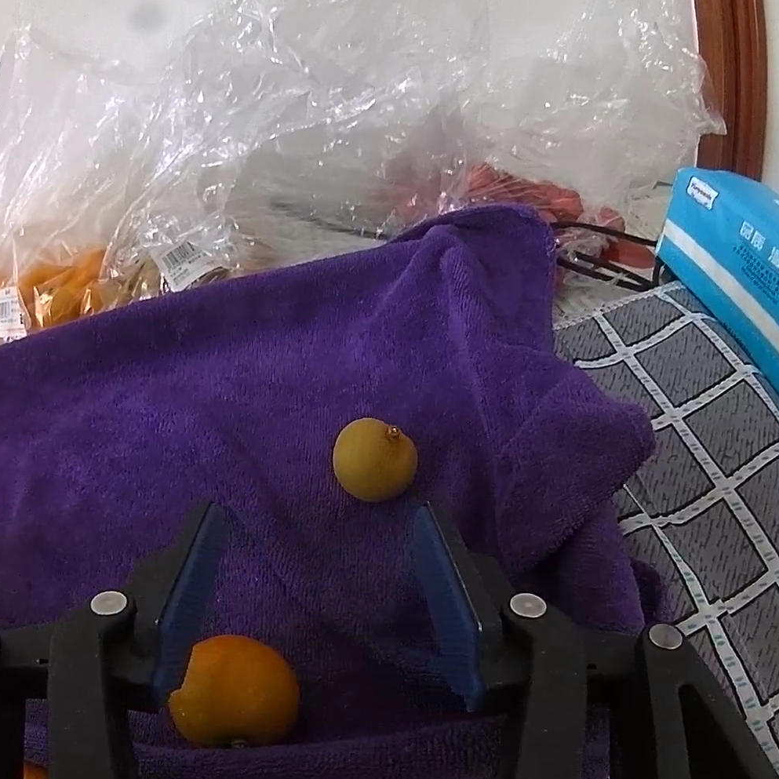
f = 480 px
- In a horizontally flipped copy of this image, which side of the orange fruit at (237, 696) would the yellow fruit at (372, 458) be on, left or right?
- left
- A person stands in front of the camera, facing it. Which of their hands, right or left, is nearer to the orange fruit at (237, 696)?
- right
